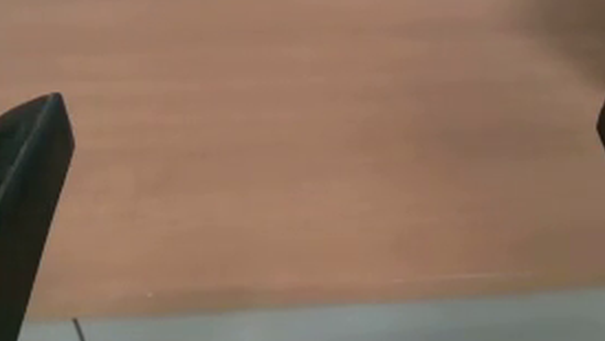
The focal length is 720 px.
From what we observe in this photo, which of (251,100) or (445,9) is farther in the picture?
(445,9)

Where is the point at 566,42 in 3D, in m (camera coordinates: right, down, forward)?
(0.215, -0.105, 0.585)

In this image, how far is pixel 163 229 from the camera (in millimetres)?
428

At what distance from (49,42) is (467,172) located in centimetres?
35.0

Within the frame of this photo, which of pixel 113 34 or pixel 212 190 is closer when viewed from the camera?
pixel 212 190

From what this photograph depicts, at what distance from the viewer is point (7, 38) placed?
1.914ft

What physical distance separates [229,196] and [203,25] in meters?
0.21

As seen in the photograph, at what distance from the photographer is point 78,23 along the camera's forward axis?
601 millimetres

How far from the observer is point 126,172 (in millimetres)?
466

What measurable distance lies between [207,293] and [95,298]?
61mm

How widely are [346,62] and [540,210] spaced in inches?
7.64

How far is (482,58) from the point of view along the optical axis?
56.7cm

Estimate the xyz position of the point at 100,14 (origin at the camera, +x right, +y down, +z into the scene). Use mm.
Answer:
(-176, -136, 611)

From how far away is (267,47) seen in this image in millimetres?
575

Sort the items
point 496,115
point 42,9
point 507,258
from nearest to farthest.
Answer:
point 507,258
point 496,115
point 42,9

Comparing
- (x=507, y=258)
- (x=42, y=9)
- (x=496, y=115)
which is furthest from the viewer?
(x=42, y=9)

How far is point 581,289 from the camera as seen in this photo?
0.41 meters

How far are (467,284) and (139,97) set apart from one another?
271mm

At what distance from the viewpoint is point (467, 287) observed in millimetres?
404

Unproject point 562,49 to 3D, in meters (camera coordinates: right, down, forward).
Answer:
(0.210, -0.098, 0.579)

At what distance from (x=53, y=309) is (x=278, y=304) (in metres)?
0.12

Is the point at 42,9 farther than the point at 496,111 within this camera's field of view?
Yes

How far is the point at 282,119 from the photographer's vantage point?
506 millimetres
